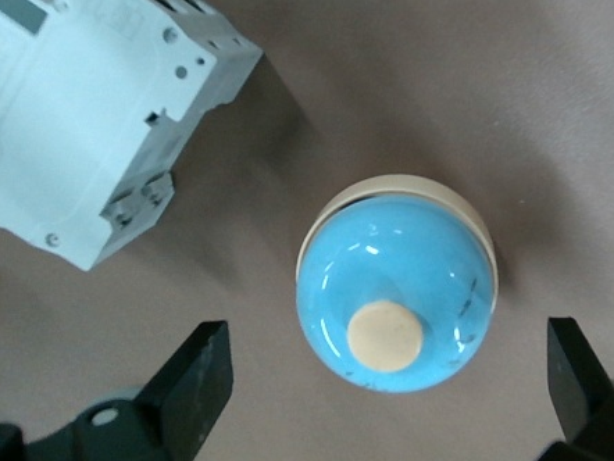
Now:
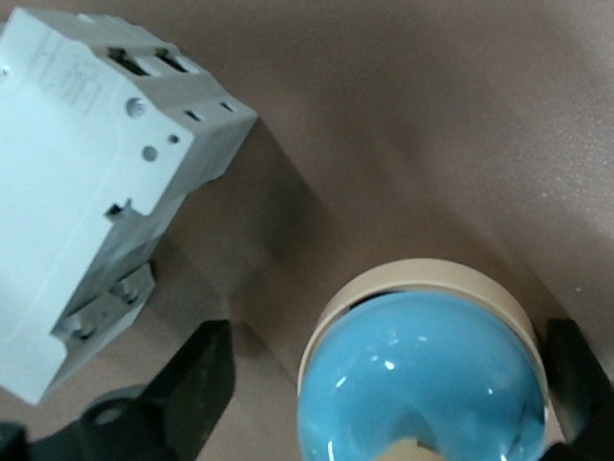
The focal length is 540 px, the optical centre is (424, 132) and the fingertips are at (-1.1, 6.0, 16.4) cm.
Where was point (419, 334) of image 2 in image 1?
[395, 228]
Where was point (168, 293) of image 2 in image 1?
[185, 200]
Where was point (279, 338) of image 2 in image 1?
[278, 239]
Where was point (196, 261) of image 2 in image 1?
[208, 174]
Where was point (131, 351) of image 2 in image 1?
[152, 250]
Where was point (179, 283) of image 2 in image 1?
[194, 192]
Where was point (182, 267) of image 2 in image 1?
[196, 178]
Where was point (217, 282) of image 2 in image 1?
[226, 191]
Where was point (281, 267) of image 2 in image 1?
[280, 179]
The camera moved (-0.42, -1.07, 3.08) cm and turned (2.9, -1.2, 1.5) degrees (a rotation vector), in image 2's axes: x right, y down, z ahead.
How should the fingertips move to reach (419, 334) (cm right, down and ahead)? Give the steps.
Match in image 1: (395, 228)
Lens distortion: small
Corrected for the turn = (395, 228) rotated by (-2.9, 1.2, -1.5) degrees = (409, 257)
Parallax in y = 257 - 334 = -77 px
Pixels from centre = 257 - 132 = 125 px
Depth = (focal length · move down - pixels from centre · move ahead) / parallax = (540 · (-1.07) - 125 · 3.08) / (-77) = (-577.8 - 385) / (-77) = -962.8 / (-77) = 12.5 cm
Right of the camera = (x - centre x) · depth / focal length = (419 - 424) · 12.5 / 540 = -0.1 cm
Down from the camera = (y - centre y) · depth / focal length = (334 - 132) · 12.5 / 540 = 4.7 cm
Offset = (right, down, depth) - fingertips = (-0.1, 4.7, 12.5) - (-1.1, 6.0, 16.4) = (1.0, -1.3, -3.9) cm
Between the fingers? maybe
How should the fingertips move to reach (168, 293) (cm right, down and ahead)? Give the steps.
Match in image 1: (185, 200)
Lens distortion: small
Corrected for the turn = (185, 200) rotated by (-2.9, 1.2, -1.5) degrees = (199, 233)
Parallax in y = 233 - 293 = -60 px
Pixels from centre = 233 - 132 = 101 px
Depth = (focal length · move down - pixels from centre · move ahead) / parallax = (540 · (-1.07) - 101 · 3.08) / (-60) = (-577.8 - 311.08) / (-60) = -888.88 / (-60) = 14.8 cm
Right of the camera = (x - centre x) · depth / focal length = (168 - 424) · 14.8 / 540 = -7.0 cm
Down from the camera = (y - centre y) · depth / focal length = (293 - 132) · 14.8 / 540 = 4.4 cm
Offset = (right, down, depth) - fingertips = (-7.0, 4.4, 14.8) - (-1.1, 6.0, 16.4) = (-5.9, -1.6, -1.6) cm
Between the fingers? no
